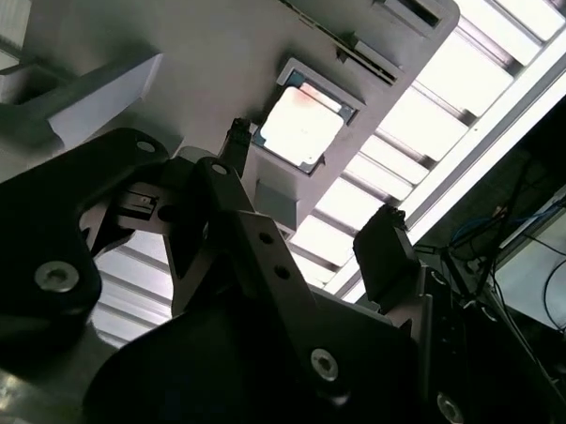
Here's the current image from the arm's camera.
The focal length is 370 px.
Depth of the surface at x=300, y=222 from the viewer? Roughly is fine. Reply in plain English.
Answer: In this image, the depth of the surface at x=300, y=222 is roughly 30 centimetres.
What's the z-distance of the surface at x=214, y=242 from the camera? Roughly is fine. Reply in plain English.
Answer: The camera's distance to the surface at x=214, y=242 comes out to 9 centimetres.
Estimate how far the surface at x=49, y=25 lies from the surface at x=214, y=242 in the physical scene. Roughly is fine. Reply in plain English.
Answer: The straight-line distance between the surface at x=214, y=242 and the surface at x=49, y=25 is 22 centimetres.
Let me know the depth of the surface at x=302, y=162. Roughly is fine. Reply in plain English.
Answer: The camera's distance to the surface at x=302, y=162 comes out to 25 centimetres.
